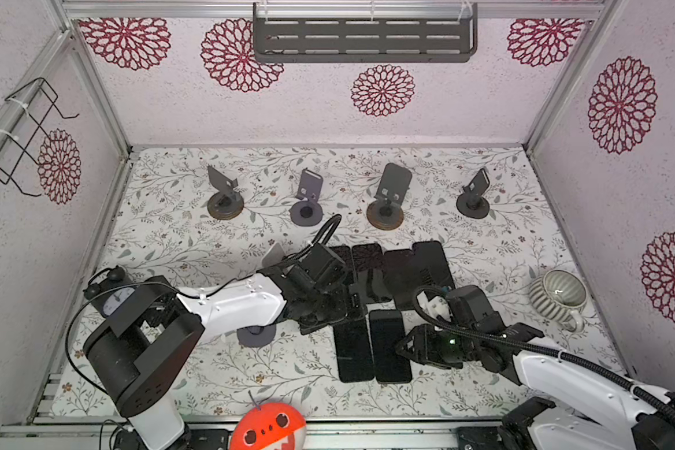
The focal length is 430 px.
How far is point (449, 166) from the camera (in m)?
1.203
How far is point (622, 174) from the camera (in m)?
0.934
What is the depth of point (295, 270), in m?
0.716
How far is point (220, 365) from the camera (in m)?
0.855
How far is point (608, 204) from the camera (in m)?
0.984
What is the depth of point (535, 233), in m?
1.056
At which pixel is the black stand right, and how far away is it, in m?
(471, 203), 1.072 m
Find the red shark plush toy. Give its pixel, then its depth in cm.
(264, 435), 69.3 cm
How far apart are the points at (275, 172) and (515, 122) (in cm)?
70.9
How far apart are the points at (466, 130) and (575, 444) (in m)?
0.860
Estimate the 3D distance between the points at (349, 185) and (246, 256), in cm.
33.5
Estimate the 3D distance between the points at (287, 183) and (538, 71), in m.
0.713
